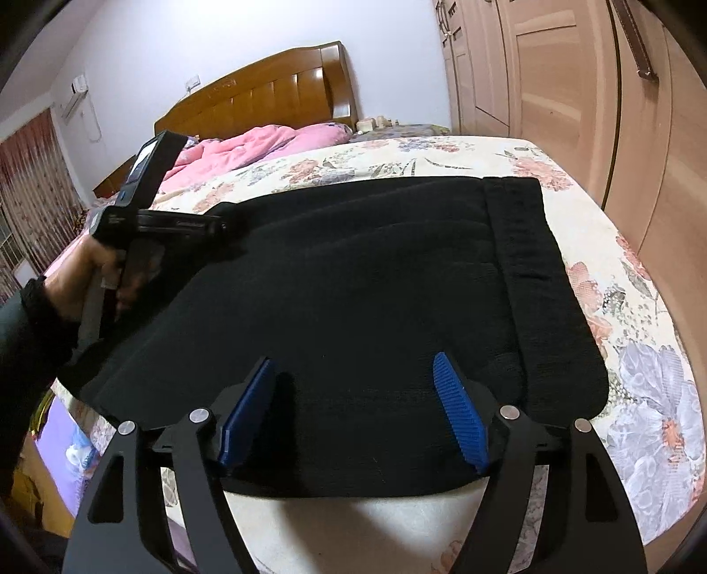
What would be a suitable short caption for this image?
Handling black clothing with two grippers
So which is further, the point at x=456, y=161 or the point at x=245, y=313?
The point at x=456, y=161.
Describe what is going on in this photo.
A dark piece of clothing is spread out across a bed with flower-patterned bedding, and a hand on the left holds a black gripper device against it. Another pair of black gripper jaws with blue pads reaches in from the bottom edge. Behind the bed are a wooden headboard and some pink bedding, with light wooden cupboard doors on the right.
Need to know if the point at x=286, y=98 is further from the camera than the black knit pants at pixel x=353, y=287.
Yes.
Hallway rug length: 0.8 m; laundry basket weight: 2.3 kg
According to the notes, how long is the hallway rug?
The hallway rug is 0.8 m long.
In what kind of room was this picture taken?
A bedroom
